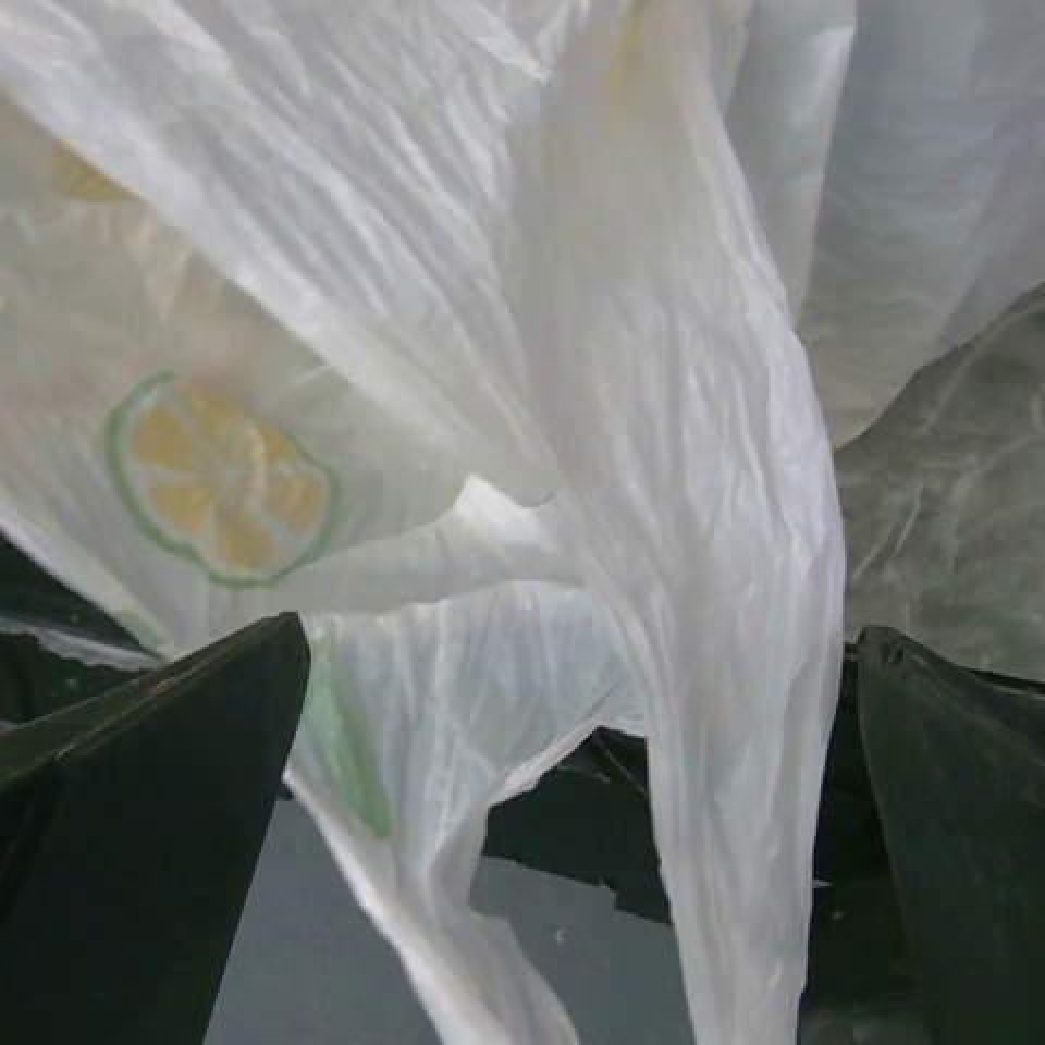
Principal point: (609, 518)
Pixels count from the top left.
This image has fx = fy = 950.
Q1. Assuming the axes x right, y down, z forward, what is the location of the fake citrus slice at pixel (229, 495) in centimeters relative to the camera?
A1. (-10.0, -0.6, 24.9)

